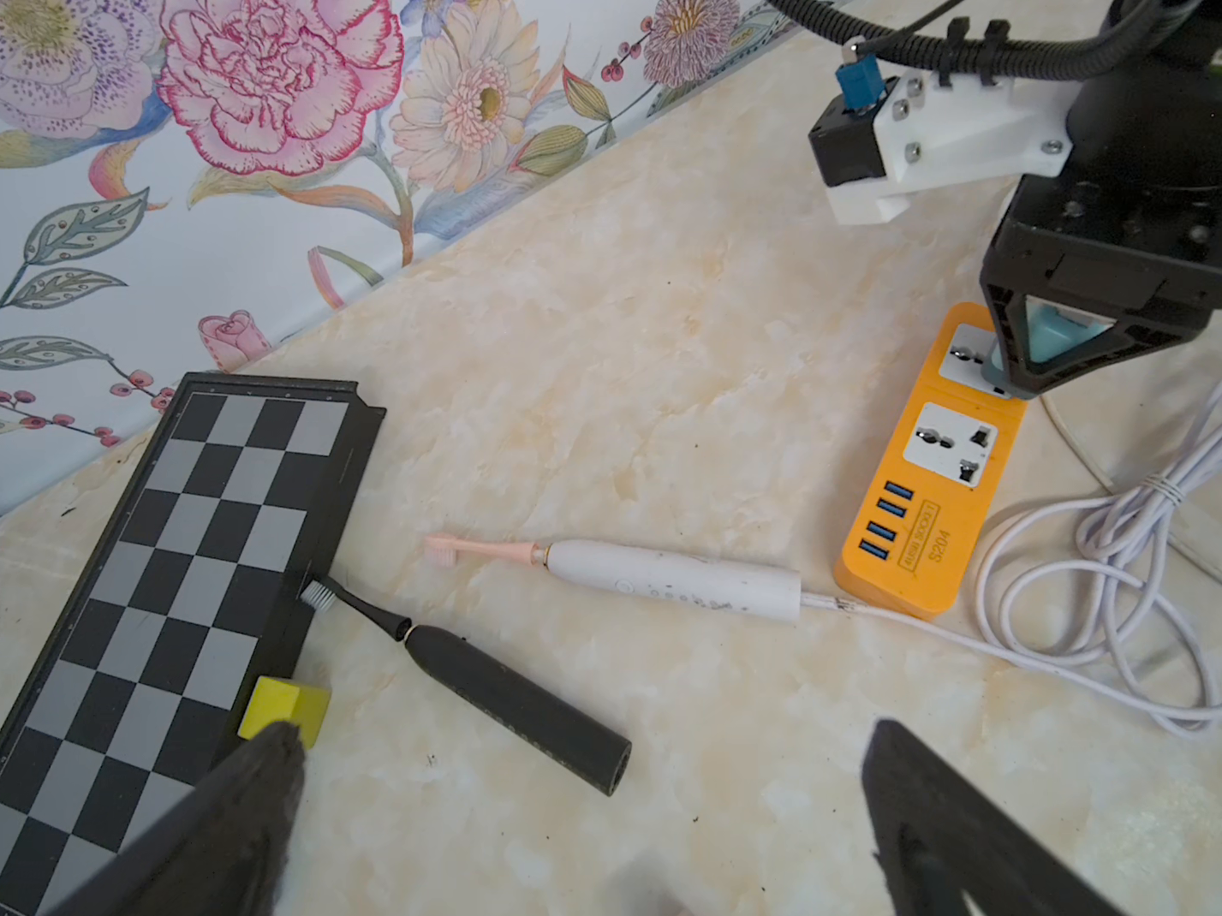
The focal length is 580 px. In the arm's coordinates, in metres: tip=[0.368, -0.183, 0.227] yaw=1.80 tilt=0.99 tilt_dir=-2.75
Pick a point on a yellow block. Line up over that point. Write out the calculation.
Yellow block: at (283, 702)
Where the gripper would land: (696, 765)
Error right in the picture ≈ -0.217 m
Error up in the picture ≈ 0.029 m
Picture right, in the arm's axes = (cos(yaw), sin(yaw)) = (cos(1.80), sin(1.80)) = (-0.227, 0.974)
Picture up, in the arm's axes = (-sin(yaw), cos(yaw)) = (-0.974, -0.227)
Move = error right · picture right + error up · picture up = -0.217 · (-0.227, 0.974) + 0.029 · (-0.974, -0.227) = (0.021, -0.218) m
Target = tip + move = (0.368, -0.183) + (0.021, -0.218) = (0.389, -0.401) m
Distance to move = √(0.021² + (-0.218)²) = 0.219 m
Lined up before moving (within 0.02 m)? 0.219 ≥ 0.02, so no
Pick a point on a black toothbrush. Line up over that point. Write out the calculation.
Black toothbrush: at (509, 702)
Where the gripper would land: (696, 765)
Error right in the picture ≈ -0.089 m
Error up in the picture ≈ 0.026 m
Picture right, in the arm's axes = (cos(yaw), sin(yaw)) = (cos(1.80), sin(1.80)) = (-0.227, 0.974)
Picture up, in the arm's axes = (-sin(yaw), cos(yaw)) = (-0.974, -0.227)
Move = error right · picture right + error up · picture up = -0.089 · (-0.227, 0.974) + 0.026 · (-0.974, -0.227) = (-0.005, -0.093) m
Target = tip + move = (0.368, -0.183) + (-0.005, -0.093) = (0.363, -0.276) m
Distance to move = √((-0.005)² + (-0.093)²) = 0.093 m
Lined up before moving (within 0.02 m)? 0.093 ≥ 0.02, so no
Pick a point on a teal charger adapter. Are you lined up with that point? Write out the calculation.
Teal charger adapter: at (1053, 338)
Where the gripper would land: (696, 765)
Error right in the picture ≈ 0.159 m
Error up in the picture ≈ 0.134 m
Picture right, in the arm's axes = (cos(yaw), sin(yaw)) = (cos(1.80), sin(1.80)) = (-0.227, 0.974)
Picture up, in the arm's axes = (-sin(yaw), cos(yaw)) = (-0.974, -0.227)
Move = error right · picture right + error up · picture up = 0.159 · (-0.227, 0.974) + 0.134 · (-0.974, -0.227) = (-0.167, 0.124) m
Target = tip + move = (0.368, -0.183) + (-0.167, 0.124) = (0.201, -0.059) m
Distance to move = √((-0.167)² + 0.124²) = 0.208 m
Lined up (within 0.02 m)? 0.208 ≥ 0.02, so no
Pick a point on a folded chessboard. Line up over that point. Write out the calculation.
Folded chessboard: at (171, 608)
Where the gripper would land: (696, 765)
Error right in the picture ≈ -0.304 m
Error up in the picture ≈ 0.079 m
Picture right, in the arm's axes = (cos(yaw), sin(yaw)) = (cos(1.80), sin(1.80)) = (-0.227, 0.974)
Picture up, in the arm's axes = (-sin(yaw), cos(yaw)) = (-0.974, -0.227)
Move = error right · picture right + error up · picture up = -0.304 · (-0.227, 0.974) + 0.079 · (-0.974, -0.227) = (-0.008, -0.314) m
Target = tip + move = (0.368, -0.183) + (-0.008, -0.314) = (0.360, -0.497) m
Distance to move = √((-0.008)² + (-0.314)²) = 0.314 m
Lined up before moving (within 0.02 m)? 0.314 ≥ 0.02, so no
